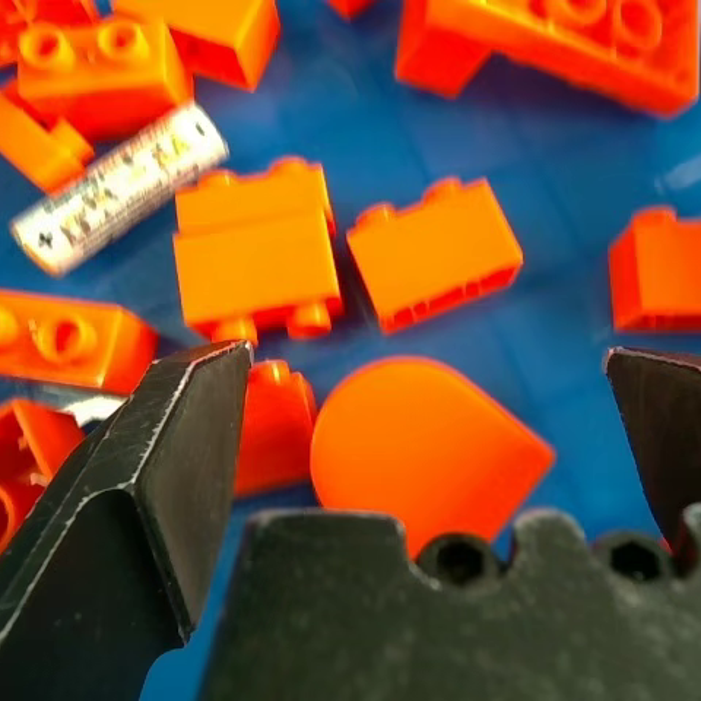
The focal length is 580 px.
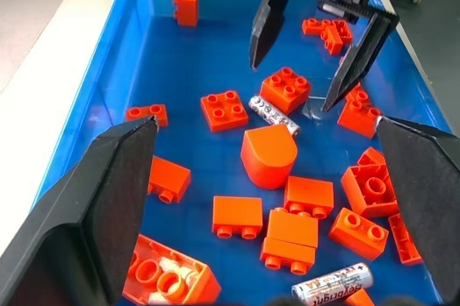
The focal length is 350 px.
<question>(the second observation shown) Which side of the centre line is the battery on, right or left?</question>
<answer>Right</answer>
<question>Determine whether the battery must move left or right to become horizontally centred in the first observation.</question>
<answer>Right</answer>
